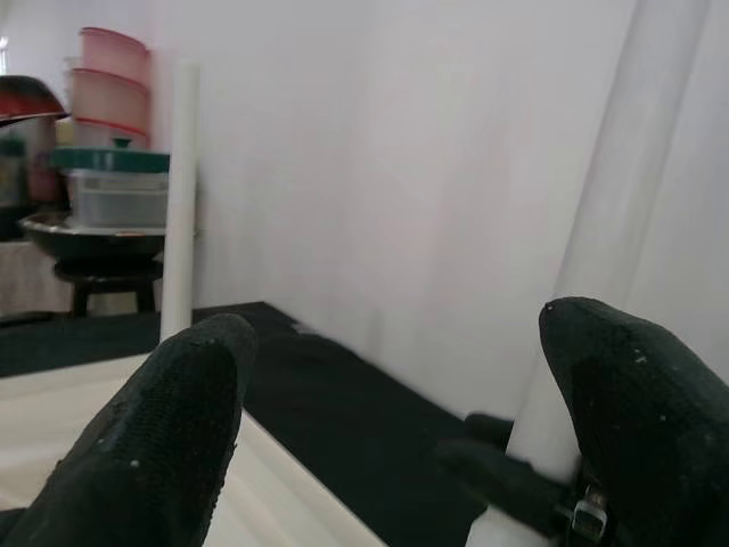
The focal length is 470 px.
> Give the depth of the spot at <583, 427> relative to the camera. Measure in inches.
3.2 inches
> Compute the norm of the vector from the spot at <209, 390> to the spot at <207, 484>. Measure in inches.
0.6 inches
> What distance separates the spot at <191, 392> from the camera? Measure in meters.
0.071 meters
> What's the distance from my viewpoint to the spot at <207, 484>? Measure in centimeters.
7.1 centimeters
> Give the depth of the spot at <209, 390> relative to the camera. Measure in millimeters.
74 millimeters
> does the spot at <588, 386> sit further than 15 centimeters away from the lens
No
